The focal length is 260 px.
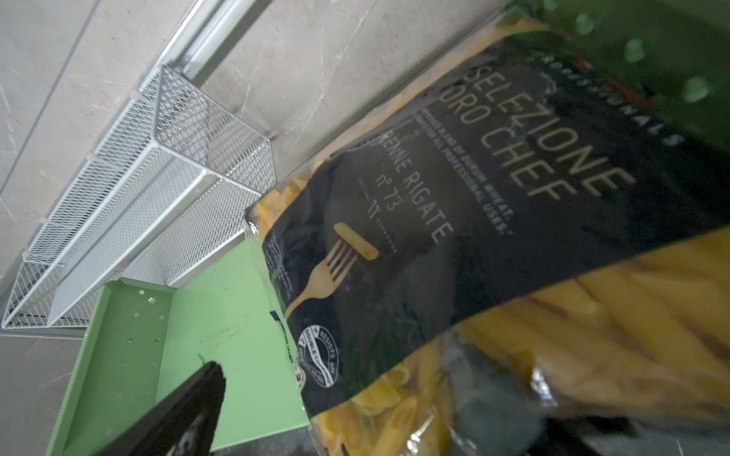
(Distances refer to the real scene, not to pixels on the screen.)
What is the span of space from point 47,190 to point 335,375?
489mm

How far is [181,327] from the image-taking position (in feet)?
1.11

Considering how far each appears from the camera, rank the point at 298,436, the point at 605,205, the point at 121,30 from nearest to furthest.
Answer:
the point at 605,205
the point at 121,30
the point at 298,436

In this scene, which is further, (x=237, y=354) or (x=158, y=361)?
(x=158, y=361)

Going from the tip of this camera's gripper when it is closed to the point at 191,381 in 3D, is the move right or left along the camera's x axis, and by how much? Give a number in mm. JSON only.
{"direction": "left", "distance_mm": 48}

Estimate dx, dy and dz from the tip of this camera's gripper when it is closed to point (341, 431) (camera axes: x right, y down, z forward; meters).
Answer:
(-0.003, 0.036, 0.021)

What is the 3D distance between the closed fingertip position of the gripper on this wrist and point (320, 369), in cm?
4.1

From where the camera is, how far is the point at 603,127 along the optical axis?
0.10 m

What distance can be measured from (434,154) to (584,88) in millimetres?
62

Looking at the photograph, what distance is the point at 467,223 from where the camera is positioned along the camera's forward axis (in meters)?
0.10

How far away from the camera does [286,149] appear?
38.5 cm

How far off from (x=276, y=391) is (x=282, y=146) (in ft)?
0.97

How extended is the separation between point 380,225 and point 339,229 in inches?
1.12

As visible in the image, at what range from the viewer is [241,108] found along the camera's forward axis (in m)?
0.32

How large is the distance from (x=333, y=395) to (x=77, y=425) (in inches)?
12.23

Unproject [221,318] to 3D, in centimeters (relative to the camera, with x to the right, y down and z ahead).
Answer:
(-14.7, 9.8, 29.6)

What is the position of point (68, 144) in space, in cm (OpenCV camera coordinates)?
(-34.5, -9.7, 31.4)

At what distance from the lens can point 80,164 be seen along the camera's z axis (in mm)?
336

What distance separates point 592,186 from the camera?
0.09 m

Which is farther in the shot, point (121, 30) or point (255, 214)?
point (121, 30)

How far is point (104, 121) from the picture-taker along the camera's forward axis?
0.30 metres

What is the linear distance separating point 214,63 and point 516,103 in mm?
299

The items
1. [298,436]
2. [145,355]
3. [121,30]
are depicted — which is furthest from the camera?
[298,436]

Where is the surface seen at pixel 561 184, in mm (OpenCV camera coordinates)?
(78, -15, 93)

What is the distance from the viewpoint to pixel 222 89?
0.992ft

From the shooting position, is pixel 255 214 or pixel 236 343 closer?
pixel 255 214

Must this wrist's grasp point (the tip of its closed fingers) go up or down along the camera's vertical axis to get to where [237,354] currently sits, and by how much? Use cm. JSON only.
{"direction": "down", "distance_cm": 7.0}
